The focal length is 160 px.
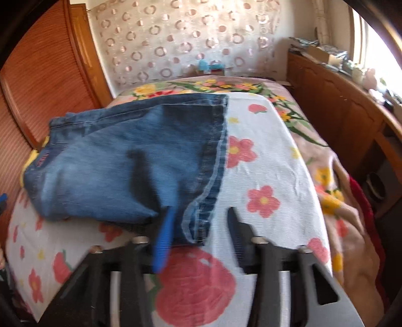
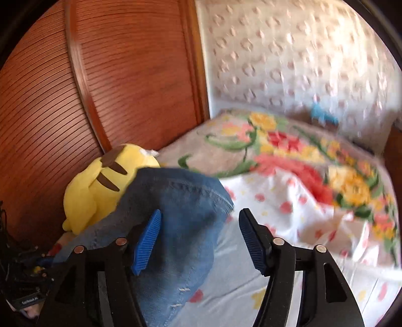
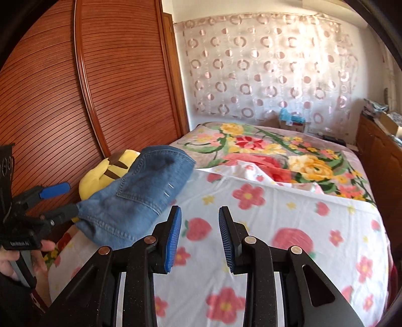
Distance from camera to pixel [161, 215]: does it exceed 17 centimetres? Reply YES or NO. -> YES
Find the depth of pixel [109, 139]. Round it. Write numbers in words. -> seventy-six centimetres
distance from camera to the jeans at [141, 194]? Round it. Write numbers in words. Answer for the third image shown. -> twenty-six centimetres
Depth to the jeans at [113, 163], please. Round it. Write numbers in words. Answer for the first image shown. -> eighteen centimetres
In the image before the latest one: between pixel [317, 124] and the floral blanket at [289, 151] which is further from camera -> pixel [317, 124]
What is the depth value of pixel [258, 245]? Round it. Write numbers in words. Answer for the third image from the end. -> seven centimetres
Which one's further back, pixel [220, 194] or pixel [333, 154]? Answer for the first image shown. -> pixel [333, 154]
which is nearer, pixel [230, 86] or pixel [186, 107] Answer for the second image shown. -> pixel [186, 107]
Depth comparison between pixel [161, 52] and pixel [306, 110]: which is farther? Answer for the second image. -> pixel [306, 110]
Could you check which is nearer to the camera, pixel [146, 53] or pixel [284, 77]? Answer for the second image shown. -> pixel [146, 53]
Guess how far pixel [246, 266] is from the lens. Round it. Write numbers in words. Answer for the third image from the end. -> six centimetres
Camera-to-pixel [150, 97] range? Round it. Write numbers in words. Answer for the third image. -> ninety-five centimetres
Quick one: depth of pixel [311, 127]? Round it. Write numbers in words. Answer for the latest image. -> one hundred forty-four centimetres
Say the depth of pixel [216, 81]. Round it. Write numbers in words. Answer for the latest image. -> one hundred seventy-two centimetres
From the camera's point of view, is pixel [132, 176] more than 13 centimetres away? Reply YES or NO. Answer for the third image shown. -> YES
